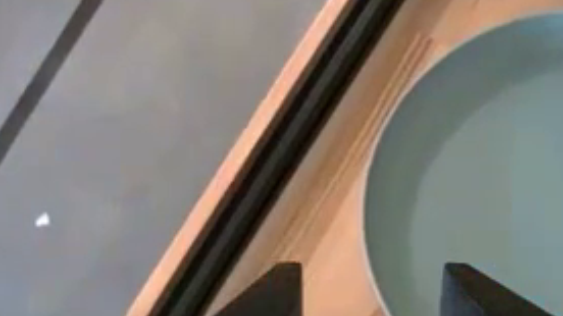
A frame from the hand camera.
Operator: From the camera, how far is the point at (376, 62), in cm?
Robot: 36.7 cm
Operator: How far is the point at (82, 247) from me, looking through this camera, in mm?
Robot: 1608 mm
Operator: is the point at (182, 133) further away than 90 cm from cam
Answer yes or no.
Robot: yes
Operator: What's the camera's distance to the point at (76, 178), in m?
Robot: 1.686 m
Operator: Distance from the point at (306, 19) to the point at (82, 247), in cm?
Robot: 75.9 cm
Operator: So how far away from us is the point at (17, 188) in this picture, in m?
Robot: 1.780 m
